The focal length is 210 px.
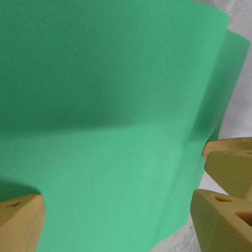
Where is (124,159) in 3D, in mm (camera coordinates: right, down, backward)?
(-1, 19, -120)

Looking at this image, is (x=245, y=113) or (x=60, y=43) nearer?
(x=60, y=43)

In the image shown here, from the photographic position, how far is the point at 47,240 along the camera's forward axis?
102mm

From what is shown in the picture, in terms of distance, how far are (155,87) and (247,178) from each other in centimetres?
7.9

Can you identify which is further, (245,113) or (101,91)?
(245,113)

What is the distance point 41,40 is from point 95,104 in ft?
0.115

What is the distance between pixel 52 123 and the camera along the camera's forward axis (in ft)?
0.266

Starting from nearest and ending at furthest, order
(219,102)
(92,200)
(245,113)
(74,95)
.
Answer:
(74,95), (92,200), (219,102), (245,113)

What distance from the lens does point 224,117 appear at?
0.200 m

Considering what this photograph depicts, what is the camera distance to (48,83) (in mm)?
74

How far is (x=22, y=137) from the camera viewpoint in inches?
2.95

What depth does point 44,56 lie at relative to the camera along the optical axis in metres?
0.070

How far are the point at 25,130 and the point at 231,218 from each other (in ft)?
0.254

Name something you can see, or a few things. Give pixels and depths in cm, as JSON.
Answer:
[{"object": "sheet", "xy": [105, 116], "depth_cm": 9.8}]

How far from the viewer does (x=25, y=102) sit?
7.1cm

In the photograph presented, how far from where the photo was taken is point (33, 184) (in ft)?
0.280

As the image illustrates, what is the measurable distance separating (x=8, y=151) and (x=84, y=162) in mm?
37

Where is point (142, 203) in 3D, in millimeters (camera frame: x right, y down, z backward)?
(12, 58, -153)
